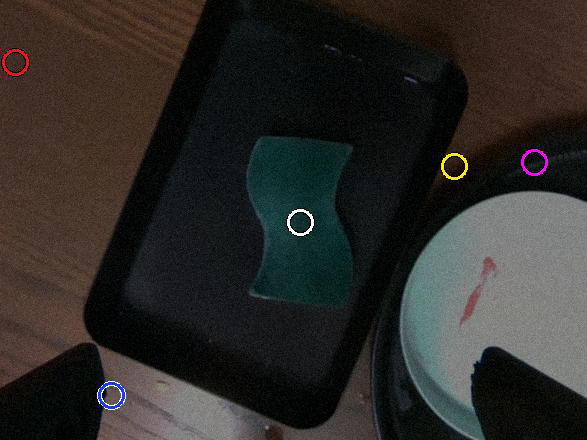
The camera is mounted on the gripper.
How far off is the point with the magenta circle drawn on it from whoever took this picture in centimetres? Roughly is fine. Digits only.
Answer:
32
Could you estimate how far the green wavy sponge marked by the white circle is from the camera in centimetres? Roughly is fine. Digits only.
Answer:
30
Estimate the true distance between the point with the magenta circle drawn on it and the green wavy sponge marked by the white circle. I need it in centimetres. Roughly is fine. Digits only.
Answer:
18
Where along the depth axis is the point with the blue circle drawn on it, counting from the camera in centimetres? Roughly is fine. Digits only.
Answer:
34
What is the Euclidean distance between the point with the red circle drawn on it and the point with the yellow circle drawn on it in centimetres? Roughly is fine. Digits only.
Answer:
35
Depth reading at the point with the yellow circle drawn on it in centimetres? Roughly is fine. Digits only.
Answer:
33
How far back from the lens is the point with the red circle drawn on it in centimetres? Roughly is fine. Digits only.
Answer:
33
